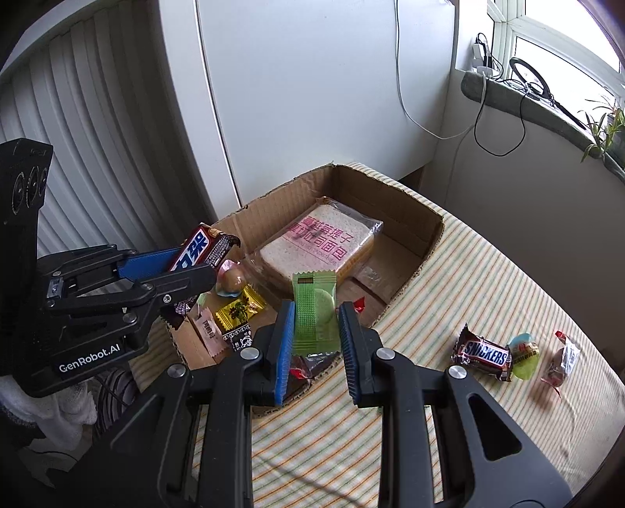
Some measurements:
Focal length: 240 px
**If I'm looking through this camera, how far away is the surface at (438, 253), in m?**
Roughly 0.271 meters

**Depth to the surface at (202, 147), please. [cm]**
Roughly 23.7 centimeters

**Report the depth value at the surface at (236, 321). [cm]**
Roughly 21.1 centimeters

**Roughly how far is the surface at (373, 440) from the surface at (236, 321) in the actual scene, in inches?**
Roughly 6.5 inches

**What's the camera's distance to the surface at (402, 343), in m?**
Roughly 0.203 meters

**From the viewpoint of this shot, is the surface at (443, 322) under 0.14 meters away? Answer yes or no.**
No

